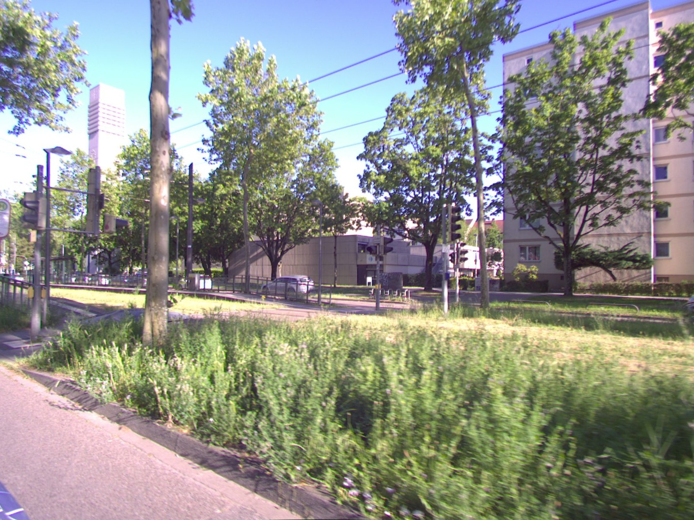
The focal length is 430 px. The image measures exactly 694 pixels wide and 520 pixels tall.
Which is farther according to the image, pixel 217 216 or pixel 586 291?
pixel 217 216

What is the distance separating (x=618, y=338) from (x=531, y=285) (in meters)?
25.1

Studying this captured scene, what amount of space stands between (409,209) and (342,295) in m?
8.49

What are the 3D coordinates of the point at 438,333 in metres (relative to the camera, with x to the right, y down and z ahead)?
(2.00, 1.55, 9.62)

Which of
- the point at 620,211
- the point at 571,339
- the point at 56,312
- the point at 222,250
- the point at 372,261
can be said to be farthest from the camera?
the point at 222,250

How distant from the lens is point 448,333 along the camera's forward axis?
941 centimetres

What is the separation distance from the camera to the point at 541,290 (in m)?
32.9

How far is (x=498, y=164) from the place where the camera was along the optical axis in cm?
2679

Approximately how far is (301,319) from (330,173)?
31326 millimetres

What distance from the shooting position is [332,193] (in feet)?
124

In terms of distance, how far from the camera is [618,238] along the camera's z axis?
32.8m

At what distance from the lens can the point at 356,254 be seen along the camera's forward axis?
48.5 meters

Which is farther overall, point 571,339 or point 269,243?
point 269,243

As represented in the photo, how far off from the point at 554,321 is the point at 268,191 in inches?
1272

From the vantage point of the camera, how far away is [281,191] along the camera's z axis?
4130 cm

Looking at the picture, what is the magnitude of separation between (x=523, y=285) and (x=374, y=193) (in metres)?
13.9

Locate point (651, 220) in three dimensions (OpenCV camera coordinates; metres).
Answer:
(21.34, -2.68, 31.67)

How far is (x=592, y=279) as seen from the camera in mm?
33644

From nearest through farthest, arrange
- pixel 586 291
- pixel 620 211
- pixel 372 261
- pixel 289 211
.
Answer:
pixel 620 211 → pixel 586 291 → pixel 289 211 → pixel 372 261

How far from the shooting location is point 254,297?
2126cm

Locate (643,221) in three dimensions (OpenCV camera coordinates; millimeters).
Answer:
(20958, -2682, 31942)

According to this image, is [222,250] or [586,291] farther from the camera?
[222,250]

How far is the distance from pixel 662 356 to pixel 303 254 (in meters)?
47.2
